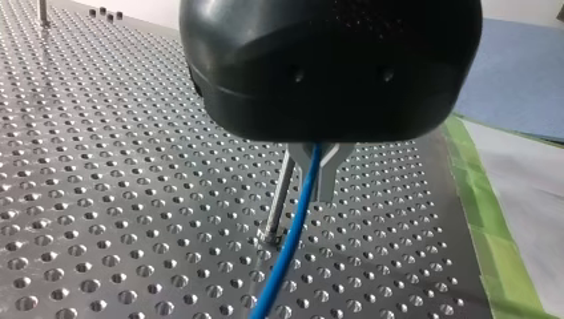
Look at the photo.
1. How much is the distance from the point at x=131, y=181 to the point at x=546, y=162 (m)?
About 0.546m
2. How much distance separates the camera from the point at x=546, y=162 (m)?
About 0.564m
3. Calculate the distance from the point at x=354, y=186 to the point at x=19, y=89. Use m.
About 0.322m
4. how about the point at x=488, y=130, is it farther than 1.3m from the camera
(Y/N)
N
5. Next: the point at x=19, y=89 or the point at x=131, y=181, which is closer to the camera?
The point at x=131, y=181
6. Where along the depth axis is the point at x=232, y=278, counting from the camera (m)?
About 0.236m
